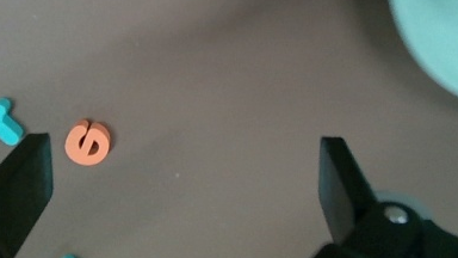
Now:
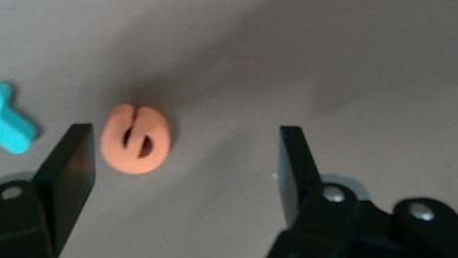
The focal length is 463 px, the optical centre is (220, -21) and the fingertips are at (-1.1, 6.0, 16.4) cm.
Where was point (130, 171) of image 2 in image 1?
[83, 163]
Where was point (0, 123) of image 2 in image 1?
[2, 125]
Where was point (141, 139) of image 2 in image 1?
[91, 143]
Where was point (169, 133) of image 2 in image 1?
[110, 139]
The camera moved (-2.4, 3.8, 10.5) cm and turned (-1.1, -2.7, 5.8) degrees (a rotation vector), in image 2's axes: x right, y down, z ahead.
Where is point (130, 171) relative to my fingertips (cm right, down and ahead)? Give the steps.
Match in image 1: (83, 163)
Lens distortion: small, but the point shifts too little to triangulate reliably
Depth: about 17.7 cm
Right of the camera = (x - centre x) * depth / focal length = (130 - 220) * 17.7 / 463 = -3.4 cm
Down from the camera = (y - centre y) * depth / focal length = (171 - (-21)) * 17.7 / 463 = 7.3 cm
From the fingertips = (right, down, depth) - fingertips = (-3.4, 7.3, 17.7) - (-1.1, 6.0, 16.4) = (-2.3, 1.3, 1.3) cm
If I closed now, would that point be between the fingertips? maybe
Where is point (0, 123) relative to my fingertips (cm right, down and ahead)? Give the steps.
Match in image 1: (2, 125)
Lens distortion: small
With the camera's turn undone = (2, 125) rotated by (1.1, 2.7, -5.8) degrees = (44, 132)
Parallax in x = 44 - 0 = 44 px
Pixels from centre = 44 - 220 = -176 px
Depth = (focal length * move right - pixels from centre * move ahead) / parallax = (463 * (-2.4) - (-176) * 10.5) / 44 = (-1111.2 - (-1848)) / 44 = 736.8 / 44 = 16.7 cm
Right of the camera = (x - centre x) * depth / focal length = (0 - 220) * 16.7 / 463 = -7.9 cm
Down from the camera = (y - centre y) * depth / focal length = (123 - (-21)) * 16.7 / 463 = 5.2 cm
From the fingertips = (right, down, depth) - fingertips = (-7.9, 5.2, 16.7) - (-1.1, 6.0, 16.4) = (-6.8, -0.8, 0.3) cm
If I closed now, would that point be between the fingertips? no
